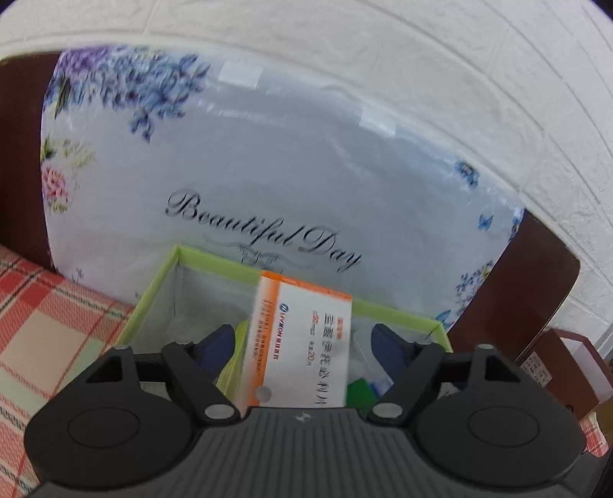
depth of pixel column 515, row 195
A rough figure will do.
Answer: approx. 224 millimetres
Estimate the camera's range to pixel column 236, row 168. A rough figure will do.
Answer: approx. 200 millimetres
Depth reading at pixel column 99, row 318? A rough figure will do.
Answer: approx. 230 millimetres
